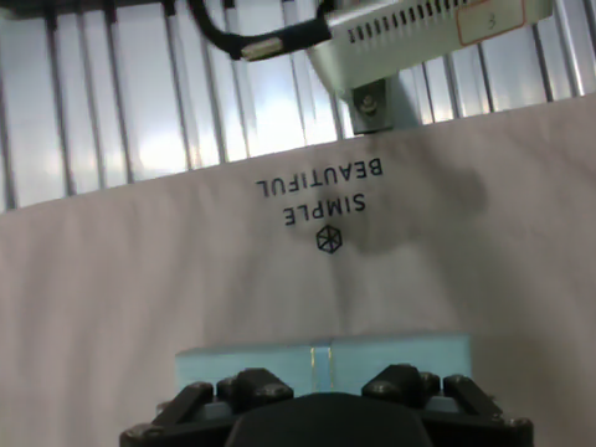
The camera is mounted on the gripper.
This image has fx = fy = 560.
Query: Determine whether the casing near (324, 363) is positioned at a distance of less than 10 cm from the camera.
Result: Nope.
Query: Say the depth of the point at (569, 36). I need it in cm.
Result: 38.2 cm.
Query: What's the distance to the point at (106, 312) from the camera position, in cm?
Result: 38.3 cm.
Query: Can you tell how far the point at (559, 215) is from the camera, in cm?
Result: 36.3 cm.
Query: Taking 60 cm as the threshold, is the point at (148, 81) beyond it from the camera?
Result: Nope.
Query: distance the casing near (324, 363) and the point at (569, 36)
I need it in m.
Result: 0.287 m.
